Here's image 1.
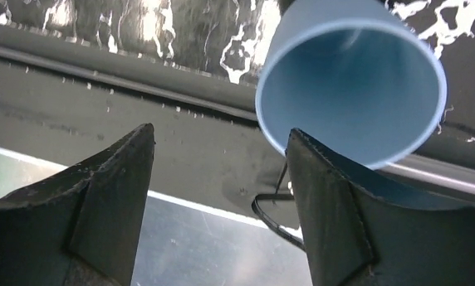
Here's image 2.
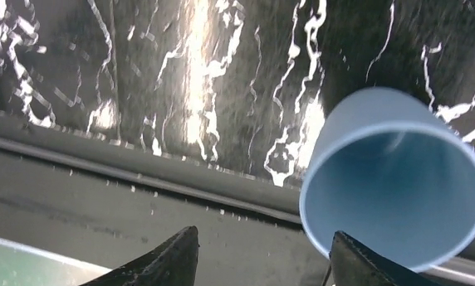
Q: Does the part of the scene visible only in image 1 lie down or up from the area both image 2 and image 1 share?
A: Down
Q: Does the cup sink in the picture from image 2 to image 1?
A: No
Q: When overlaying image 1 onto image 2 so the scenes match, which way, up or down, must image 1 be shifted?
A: Down
